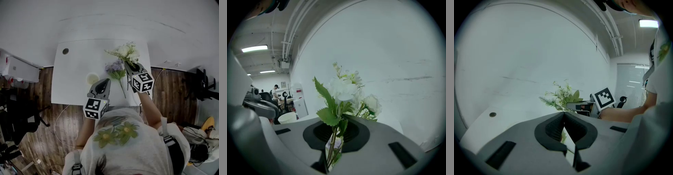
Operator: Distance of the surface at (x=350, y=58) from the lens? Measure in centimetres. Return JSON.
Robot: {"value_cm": 41}
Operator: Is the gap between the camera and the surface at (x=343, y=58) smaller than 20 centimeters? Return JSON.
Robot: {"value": false}
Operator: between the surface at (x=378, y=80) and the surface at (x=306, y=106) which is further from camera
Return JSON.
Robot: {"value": "surface at (x=306, y=106)"}
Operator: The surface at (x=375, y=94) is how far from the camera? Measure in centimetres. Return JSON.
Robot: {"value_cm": 32}
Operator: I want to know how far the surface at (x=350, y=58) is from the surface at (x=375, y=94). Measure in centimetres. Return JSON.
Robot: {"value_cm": 36}
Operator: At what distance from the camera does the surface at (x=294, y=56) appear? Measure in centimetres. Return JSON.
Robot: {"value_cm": 188}
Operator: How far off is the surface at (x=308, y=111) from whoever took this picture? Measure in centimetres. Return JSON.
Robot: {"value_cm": 136}
